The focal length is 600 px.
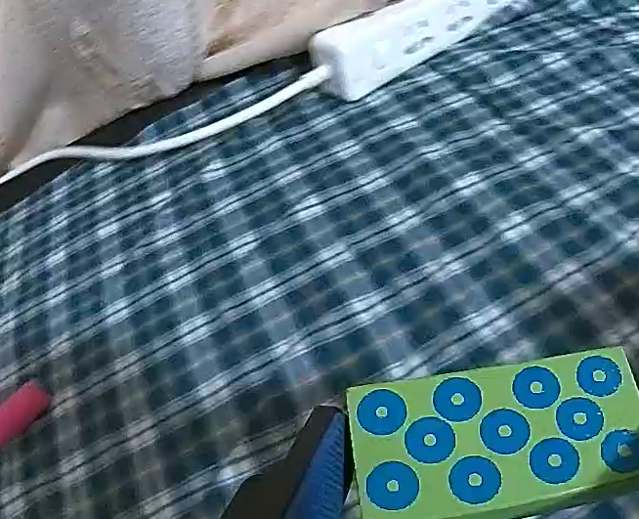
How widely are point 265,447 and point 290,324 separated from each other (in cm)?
6.0

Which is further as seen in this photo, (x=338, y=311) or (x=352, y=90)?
(x=352, y=90)

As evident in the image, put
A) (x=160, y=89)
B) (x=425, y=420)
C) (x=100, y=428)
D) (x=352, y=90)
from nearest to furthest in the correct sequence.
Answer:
(x=425, y=420) < (x=100, y=428) < (x=352, y=90) < (x=160, y=89)

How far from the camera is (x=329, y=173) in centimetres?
33.5

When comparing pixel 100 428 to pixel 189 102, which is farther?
pixel 189 102

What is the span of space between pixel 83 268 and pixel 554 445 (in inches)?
11.88

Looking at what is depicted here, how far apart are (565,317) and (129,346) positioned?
0.201 m

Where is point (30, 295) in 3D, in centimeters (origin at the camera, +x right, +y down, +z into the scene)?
(-17.9, 2.1, 33.8)

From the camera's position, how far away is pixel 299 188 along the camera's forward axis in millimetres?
333

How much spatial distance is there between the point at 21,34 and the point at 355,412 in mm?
365

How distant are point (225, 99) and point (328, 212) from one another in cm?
17.5

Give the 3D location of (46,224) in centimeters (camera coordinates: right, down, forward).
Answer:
(-19.4, -2.3, 38.9)

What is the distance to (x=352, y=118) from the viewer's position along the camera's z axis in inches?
14.63

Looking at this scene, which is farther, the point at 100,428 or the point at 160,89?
the point at 160,89

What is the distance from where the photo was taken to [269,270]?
29.2 cm

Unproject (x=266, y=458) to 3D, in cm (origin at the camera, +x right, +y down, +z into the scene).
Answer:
(-2.3, 7.3, 21.8)

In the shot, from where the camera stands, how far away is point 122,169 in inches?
16.11

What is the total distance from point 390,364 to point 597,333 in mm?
82

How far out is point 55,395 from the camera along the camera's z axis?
276mm

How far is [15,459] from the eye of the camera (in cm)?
25.4

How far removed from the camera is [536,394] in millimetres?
111

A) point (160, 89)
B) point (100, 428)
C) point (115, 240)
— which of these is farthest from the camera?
point (160, 89)

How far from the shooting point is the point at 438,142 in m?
0.329
